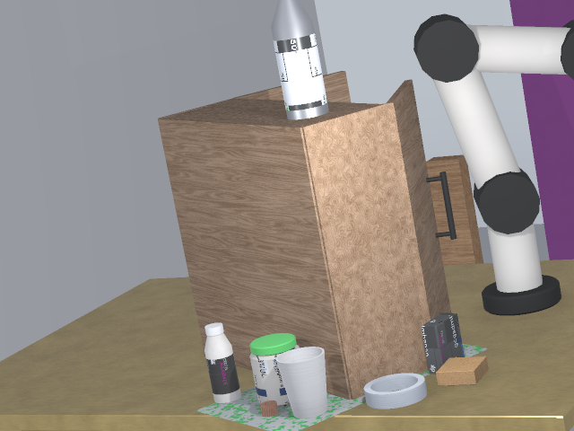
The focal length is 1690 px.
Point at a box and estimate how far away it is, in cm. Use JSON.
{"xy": [462, 371], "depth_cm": 265.7}
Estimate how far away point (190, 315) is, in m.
3.40
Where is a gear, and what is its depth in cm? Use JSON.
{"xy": [269, 409], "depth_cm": 268.0}
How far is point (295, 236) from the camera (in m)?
2.70
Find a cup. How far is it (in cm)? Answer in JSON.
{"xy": [304, 380], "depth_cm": 262.2}
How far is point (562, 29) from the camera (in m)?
2.94
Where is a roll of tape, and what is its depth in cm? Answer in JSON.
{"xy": [396, 399], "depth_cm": 260.9}
